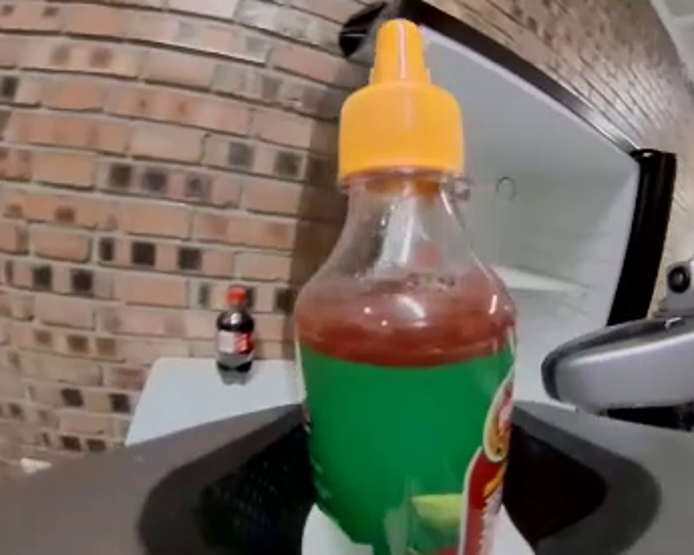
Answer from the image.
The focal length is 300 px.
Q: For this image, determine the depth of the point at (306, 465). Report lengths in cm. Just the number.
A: 10.2
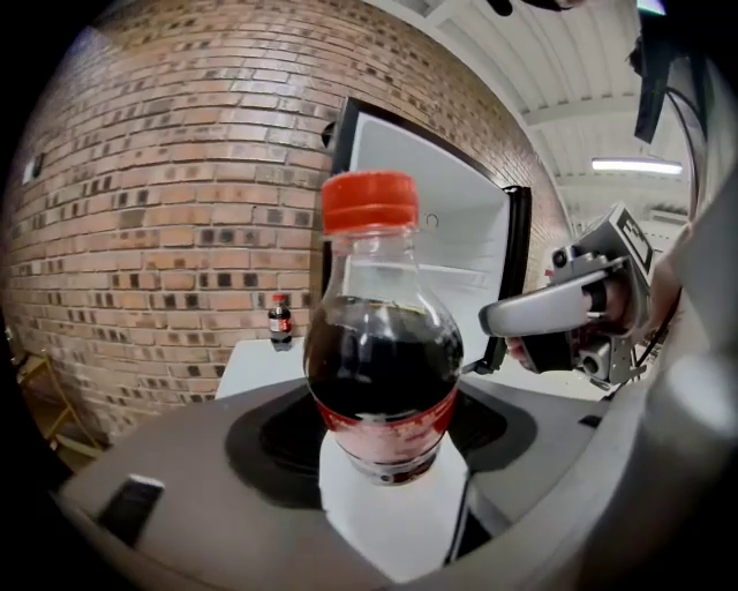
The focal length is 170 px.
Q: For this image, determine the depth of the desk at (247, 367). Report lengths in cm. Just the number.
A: 33.3
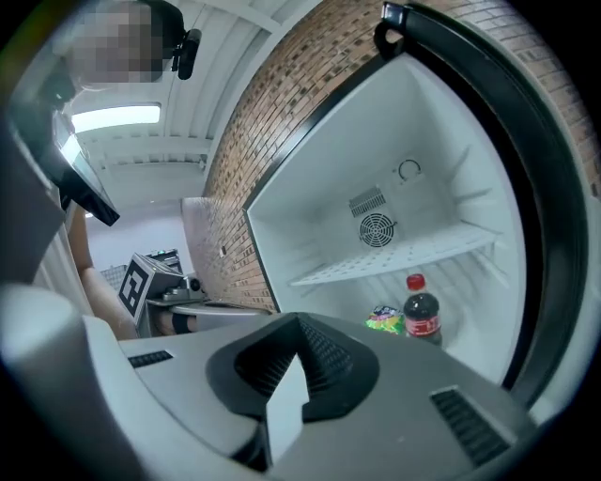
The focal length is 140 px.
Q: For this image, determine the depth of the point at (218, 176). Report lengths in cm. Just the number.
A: 126.2
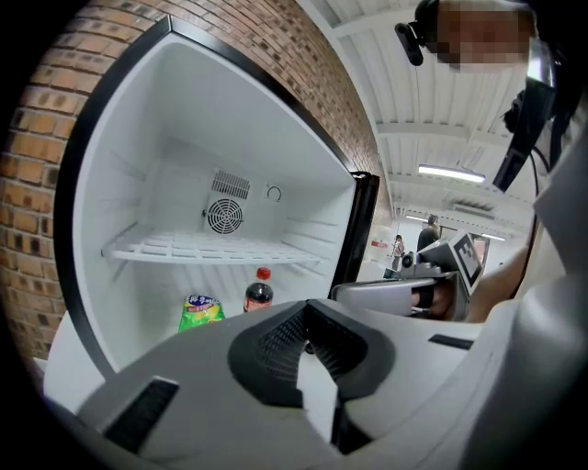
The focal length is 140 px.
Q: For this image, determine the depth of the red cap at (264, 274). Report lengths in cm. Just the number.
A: 26.4
